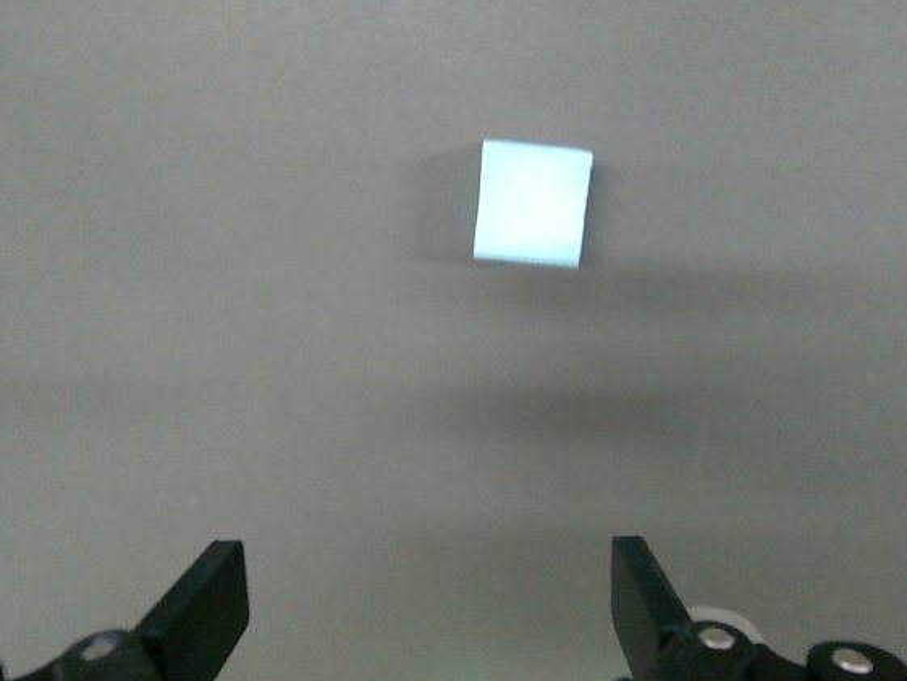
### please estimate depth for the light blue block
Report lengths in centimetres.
33.4

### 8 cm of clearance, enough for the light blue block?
yes

